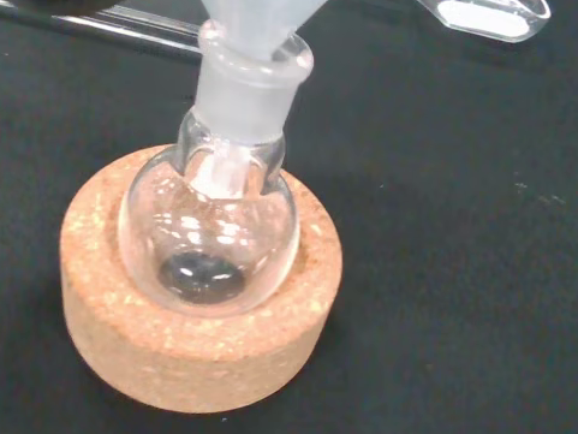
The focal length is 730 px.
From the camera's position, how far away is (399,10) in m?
0.366

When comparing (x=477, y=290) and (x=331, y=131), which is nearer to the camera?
(x=477, y=290)

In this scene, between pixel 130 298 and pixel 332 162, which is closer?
pixel 130 298

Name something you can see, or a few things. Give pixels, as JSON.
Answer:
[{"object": "cork ring", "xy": [203, 313]}, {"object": "clear round-bottom flask", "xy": [208, 230]}]

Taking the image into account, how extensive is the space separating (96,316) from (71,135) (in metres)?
0.101

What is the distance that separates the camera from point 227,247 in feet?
0.612

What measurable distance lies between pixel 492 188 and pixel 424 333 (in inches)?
3.23

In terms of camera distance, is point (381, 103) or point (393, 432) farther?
point (381, 103)

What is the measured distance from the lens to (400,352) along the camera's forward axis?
23.0 centimetres

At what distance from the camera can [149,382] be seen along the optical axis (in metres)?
0.191

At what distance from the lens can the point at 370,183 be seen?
0.915ft

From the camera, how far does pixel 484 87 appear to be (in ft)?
1.105

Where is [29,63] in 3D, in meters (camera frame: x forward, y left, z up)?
(0.285, 0.099, 0.059)

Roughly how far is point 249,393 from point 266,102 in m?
0.083

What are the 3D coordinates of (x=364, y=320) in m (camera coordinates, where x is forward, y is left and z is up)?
(0.236, -0.024, -0.033)

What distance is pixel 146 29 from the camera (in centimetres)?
31.0

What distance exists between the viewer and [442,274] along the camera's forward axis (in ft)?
0.838

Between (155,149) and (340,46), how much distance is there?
14.0 cm
